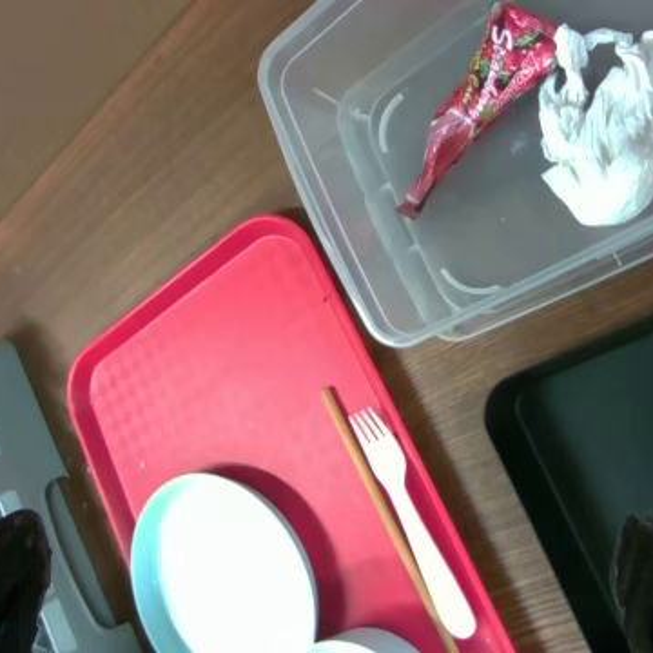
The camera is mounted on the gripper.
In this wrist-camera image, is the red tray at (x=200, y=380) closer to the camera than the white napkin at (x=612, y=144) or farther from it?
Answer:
farther
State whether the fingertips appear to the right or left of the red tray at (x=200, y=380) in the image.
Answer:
right
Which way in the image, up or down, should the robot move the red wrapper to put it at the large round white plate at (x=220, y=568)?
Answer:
down
